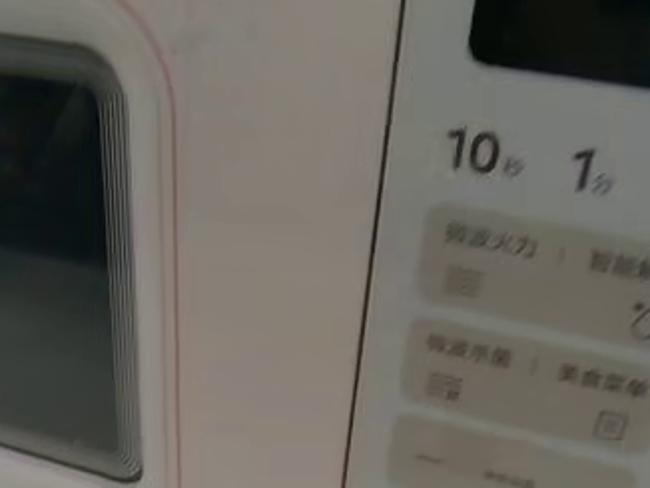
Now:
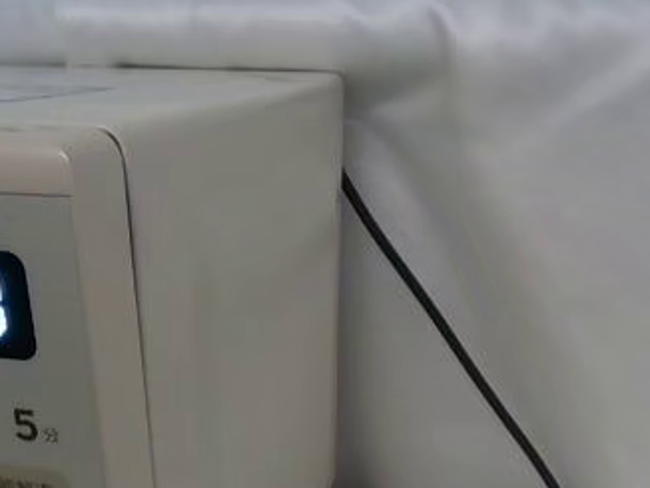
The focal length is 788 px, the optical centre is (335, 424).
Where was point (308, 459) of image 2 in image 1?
hidden
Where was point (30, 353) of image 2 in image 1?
out of view
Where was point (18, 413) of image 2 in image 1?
out of view
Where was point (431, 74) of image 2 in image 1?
out of view
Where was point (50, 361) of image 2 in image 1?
out of view
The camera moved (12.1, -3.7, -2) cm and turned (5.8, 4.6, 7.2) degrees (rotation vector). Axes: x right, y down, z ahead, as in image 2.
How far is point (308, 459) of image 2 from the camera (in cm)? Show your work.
In image 1: hidden, so can't triangulate
Depth ≈ 40.7 cm
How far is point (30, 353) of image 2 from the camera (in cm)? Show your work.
In image 1: out of view, so can't triangulate
Depth ≈ 17.0 cm
